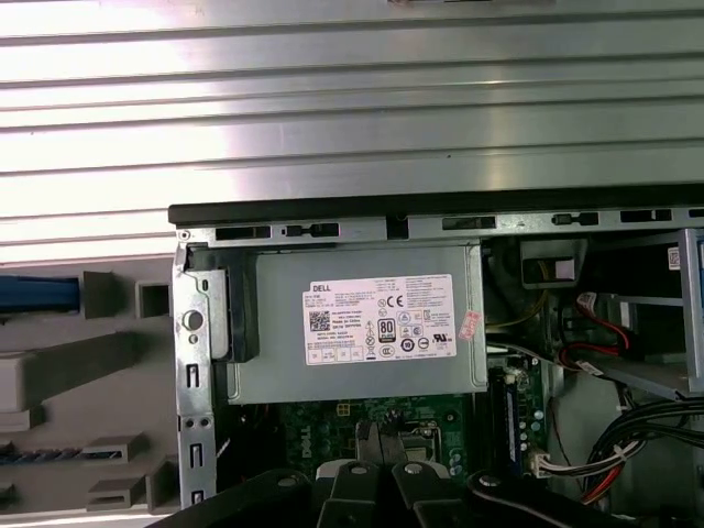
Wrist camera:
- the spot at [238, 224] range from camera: 21.3 cm
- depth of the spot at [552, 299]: 37.0 cm
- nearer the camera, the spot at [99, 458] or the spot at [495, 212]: the spot at [495, 212]
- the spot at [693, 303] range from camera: 21.9 cm
